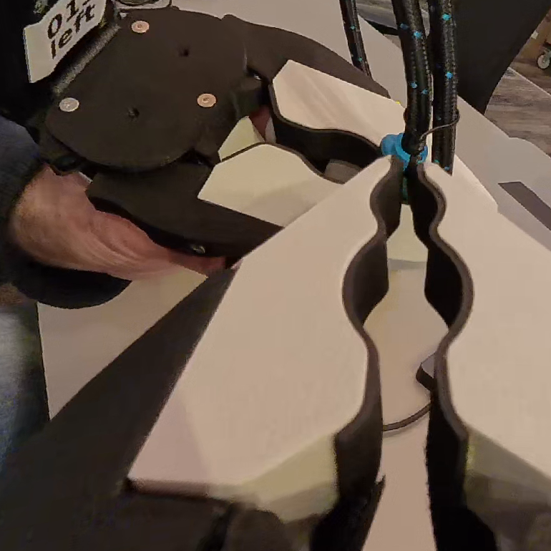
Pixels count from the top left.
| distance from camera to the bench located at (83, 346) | 45.3 centimetres |
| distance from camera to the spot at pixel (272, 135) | 22.3 centimetres |
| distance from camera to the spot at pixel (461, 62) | 134.0 centimetres |
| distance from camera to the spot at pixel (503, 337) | 7.9 centimetres |
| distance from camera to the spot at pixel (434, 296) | 10.6 centimetres |
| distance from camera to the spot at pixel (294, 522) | 7.4 centimetres |
